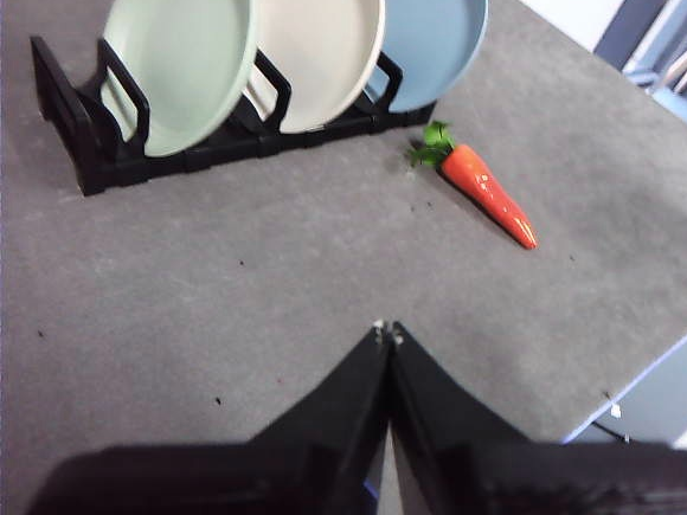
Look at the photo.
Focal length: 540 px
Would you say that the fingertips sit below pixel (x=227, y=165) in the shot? Yes.
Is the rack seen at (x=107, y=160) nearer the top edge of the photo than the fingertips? Yes.
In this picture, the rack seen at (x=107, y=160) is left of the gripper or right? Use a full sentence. To bring the tool in line with the rack seen at (x=107, y=160), nudge it left.
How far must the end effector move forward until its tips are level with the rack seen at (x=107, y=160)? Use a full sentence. Moving straight along its axis, the tool tip reaches the level of the rack seen at (x=107, y=160) after 13 in.
